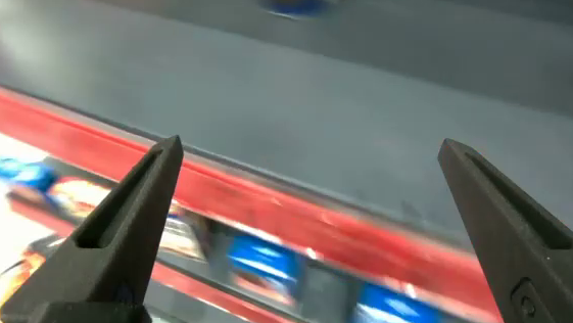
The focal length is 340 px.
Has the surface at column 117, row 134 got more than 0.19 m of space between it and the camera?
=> Yep.
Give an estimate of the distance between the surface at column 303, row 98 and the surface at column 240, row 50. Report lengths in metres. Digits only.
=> 0.084
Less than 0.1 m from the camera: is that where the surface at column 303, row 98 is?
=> Nope.
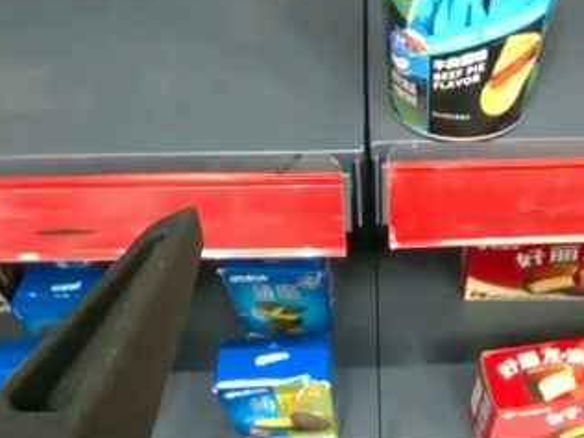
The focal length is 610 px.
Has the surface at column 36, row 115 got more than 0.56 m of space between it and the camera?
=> Nope.
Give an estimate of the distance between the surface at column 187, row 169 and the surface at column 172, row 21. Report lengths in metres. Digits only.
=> 0.096
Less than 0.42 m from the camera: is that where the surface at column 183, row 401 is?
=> Nope.
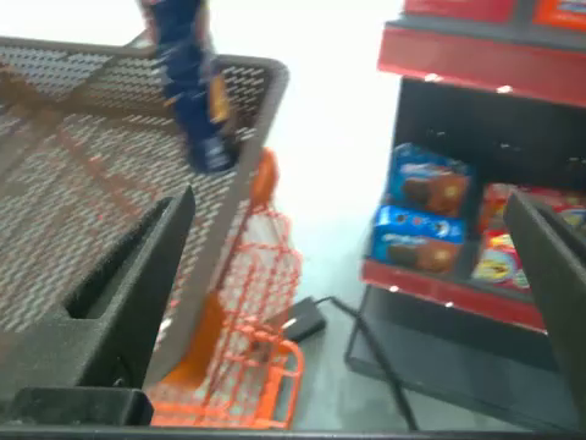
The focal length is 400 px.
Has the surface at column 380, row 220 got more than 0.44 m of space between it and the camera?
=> Yep.
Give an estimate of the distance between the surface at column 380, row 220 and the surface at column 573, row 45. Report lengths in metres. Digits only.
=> 0.355
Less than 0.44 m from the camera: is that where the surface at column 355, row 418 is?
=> Nope.
